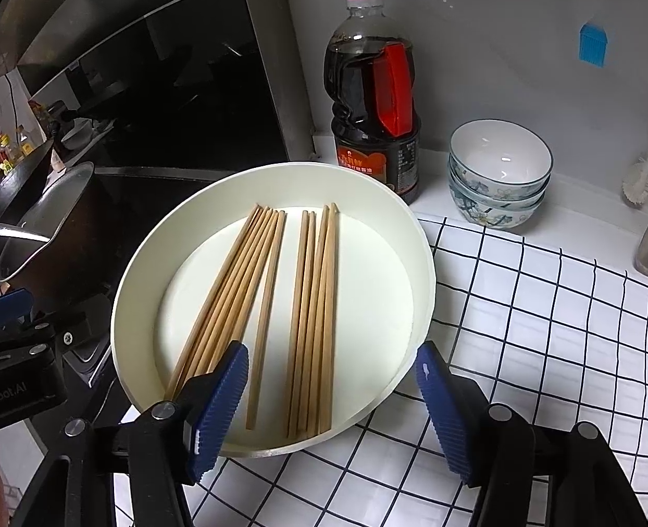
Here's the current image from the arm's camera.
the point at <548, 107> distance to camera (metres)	0.275
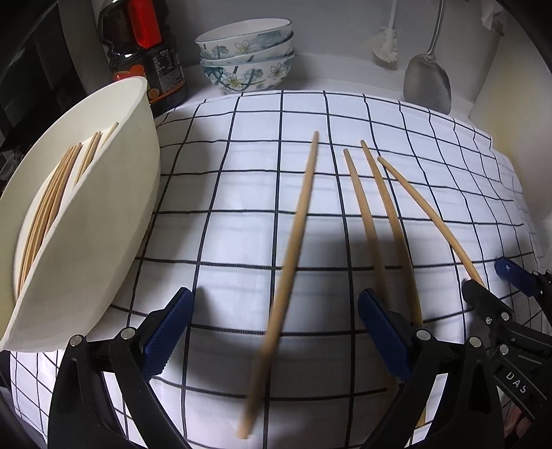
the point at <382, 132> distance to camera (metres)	0.184
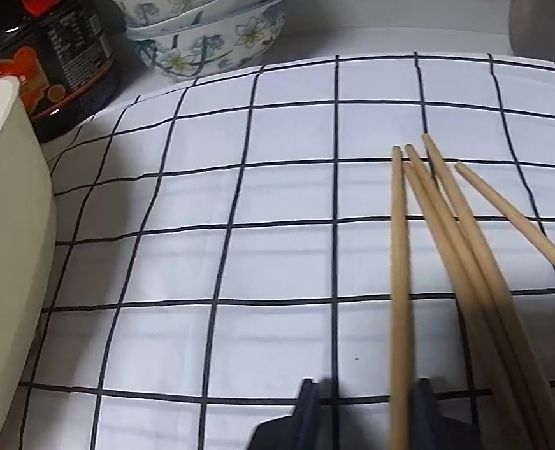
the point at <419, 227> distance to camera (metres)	0.158
